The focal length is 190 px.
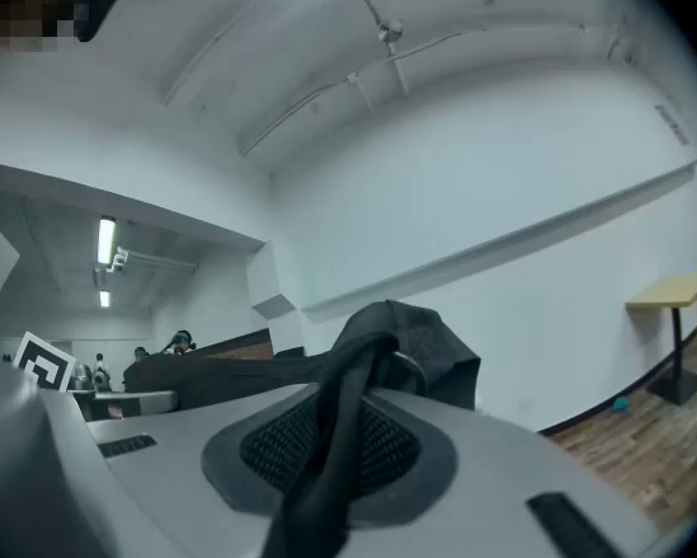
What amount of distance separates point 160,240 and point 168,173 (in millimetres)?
2346

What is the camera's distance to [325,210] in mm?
1592

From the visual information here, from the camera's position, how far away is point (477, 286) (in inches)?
45.61

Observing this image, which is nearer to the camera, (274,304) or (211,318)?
(274,304)

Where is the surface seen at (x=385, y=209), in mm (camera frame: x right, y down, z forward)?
(270, -507, 1356)

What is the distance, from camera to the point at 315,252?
1.578 metres

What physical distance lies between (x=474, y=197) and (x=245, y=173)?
199.4 centimetres

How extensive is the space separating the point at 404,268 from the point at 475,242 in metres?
0.476

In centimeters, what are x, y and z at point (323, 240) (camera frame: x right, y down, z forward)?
(-20.7, -31.7, 156.1)

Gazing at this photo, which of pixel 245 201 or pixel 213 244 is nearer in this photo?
pixel 245 201

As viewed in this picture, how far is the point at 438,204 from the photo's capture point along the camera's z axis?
1.195 m

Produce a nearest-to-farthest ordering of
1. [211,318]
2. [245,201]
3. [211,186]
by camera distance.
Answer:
1. [211,186]
2. [245,201]
3. [211,318]

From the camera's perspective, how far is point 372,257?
1.353 m

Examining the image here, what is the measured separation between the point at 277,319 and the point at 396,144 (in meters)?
1.821

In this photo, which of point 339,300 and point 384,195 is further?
point 339,300

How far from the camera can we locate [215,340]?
2.244 metres

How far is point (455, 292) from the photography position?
1218 mm

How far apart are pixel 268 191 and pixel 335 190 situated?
0.858 meters

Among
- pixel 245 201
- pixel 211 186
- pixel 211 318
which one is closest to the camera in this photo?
pixel 211 186

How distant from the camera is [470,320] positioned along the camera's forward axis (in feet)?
3.774

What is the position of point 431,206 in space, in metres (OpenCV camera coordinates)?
(0.556, -0.487, 1.217)

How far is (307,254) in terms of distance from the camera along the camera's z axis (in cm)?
160.7

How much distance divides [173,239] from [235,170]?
2.029 m
